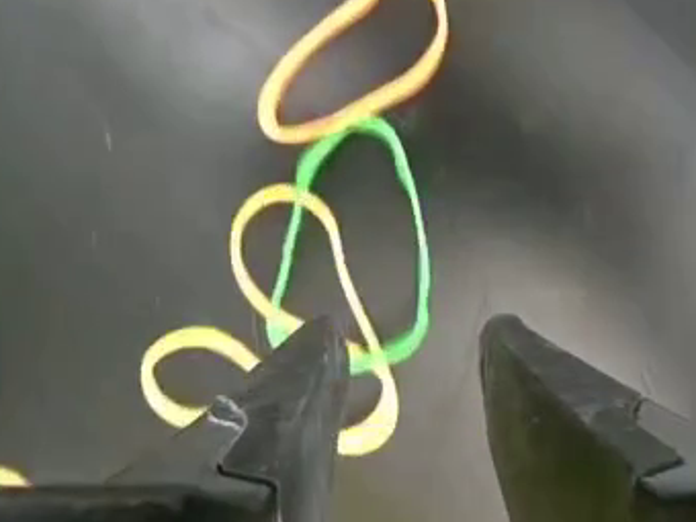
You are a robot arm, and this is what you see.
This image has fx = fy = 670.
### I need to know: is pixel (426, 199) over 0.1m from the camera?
yep

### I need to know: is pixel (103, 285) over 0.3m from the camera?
nope

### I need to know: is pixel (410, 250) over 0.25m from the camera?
nope

